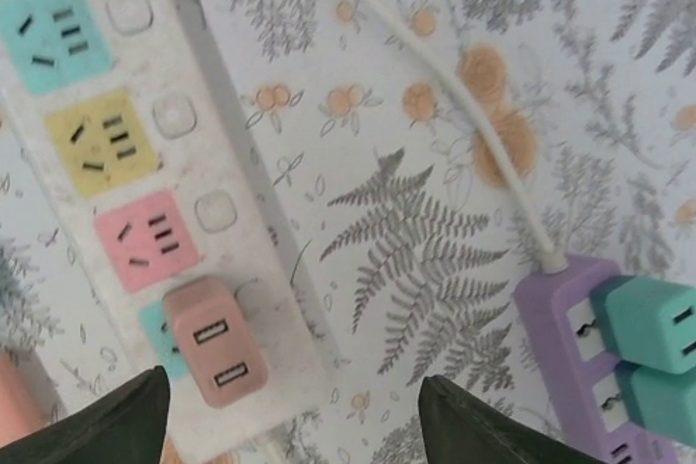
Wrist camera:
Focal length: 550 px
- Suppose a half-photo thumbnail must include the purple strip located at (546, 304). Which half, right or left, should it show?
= right
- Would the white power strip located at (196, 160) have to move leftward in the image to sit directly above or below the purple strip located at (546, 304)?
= no
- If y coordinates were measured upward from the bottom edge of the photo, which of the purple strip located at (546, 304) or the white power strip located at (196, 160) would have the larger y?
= the white power strip
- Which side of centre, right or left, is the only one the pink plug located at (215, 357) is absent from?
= right
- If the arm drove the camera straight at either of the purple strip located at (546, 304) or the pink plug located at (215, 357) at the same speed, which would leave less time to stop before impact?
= the pink plug
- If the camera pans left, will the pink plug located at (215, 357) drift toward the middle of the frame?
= yes
